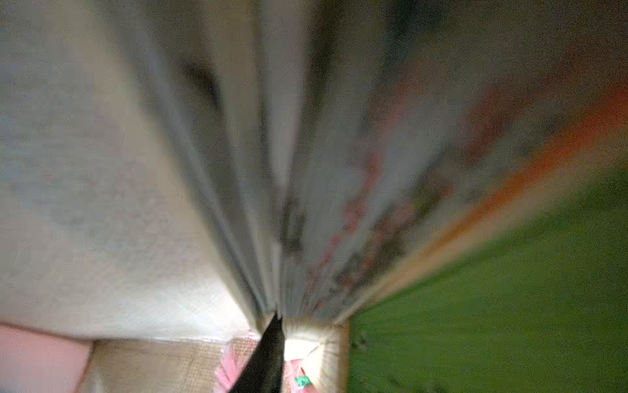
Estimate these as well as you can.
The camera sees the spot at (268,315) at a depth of 8.0 in.
